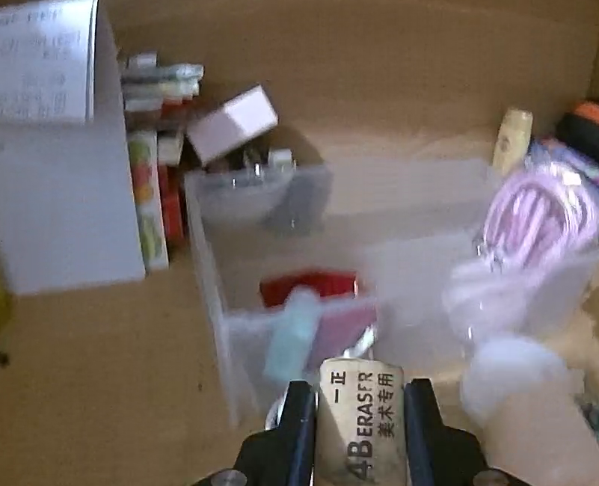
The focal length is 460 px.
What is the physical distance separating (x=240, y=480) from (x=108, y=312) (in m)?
0.269

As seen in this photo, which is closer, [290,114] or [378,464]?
[378,464]

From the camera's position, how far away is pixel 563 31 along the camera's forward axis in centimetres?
45.7

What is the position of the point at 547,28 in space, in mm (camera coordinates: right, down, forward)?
(286, -267, 452)

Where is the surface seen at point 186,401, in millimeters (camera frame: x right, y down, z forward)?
(-67, 89, 248)

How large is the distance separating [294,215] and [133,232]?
0.411ft

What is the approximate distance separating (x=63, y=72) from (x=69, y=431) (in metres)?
0.198

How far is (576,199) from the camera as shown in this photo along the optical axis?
263 mm

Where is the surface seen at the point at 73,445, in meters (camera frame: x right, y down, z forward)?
(-0.129, 0.107, 0.215)

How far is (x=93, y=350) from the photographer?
279 millimetres

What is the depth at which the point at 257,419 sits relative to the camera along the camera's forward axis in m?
0.237

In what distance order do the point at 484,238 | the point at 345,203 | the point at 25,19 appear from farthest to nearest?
1. the point at 345,203
2. the point at 484,238
3. the point at 25,19

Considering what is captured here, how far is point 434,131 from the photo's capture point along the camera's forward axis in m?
0.496

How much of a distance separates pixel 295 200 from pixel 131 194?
124mm

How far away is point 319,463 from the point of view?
101mm

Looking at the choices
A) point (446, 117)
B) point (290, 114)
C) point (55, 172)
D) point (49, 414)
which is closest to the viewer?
point (49, 414)

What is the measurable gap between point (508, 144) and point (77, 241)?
44.6cm

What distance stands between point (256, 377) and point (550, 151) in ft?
1.401

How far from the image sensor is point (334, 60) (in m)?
0.428

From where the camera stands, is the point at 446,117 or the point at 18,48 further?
the point at 446,117

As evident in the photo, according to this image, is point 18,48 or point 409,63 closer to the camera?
point 18,48

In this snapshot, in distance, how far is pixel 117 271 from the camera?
33.9cm

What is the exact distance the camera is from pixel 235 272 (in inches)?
13.99
